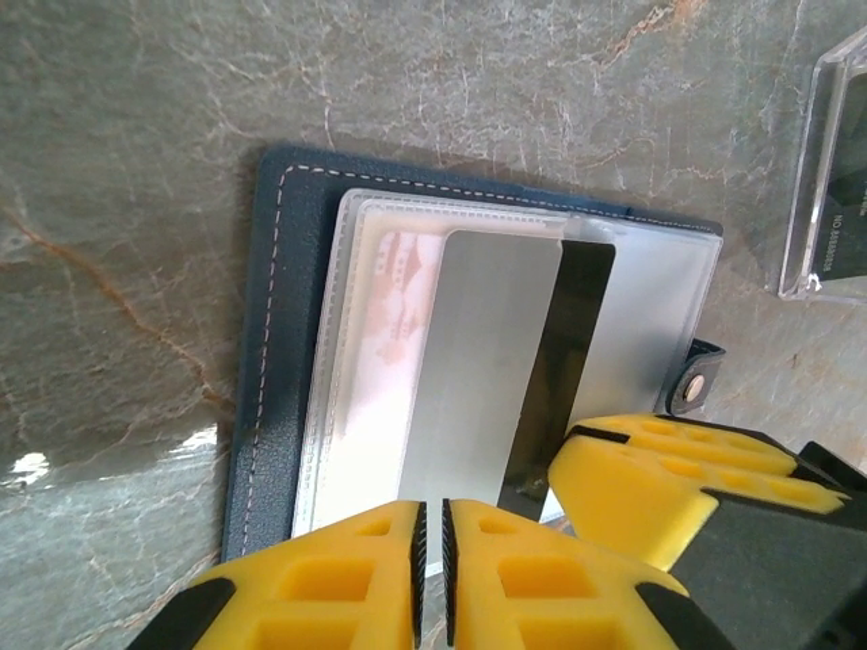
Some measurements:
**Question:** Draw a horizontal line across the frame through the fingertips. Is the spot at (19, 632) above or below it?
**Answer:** below

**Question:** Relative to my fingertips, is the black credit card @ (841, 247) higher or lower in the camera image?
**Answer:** higher

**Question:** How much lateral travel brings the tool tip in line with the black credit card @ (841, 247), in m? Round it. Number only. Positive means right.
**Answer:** +0.17

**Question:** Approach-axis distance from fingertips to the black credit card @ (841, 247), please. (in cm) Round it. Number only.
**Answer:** 15

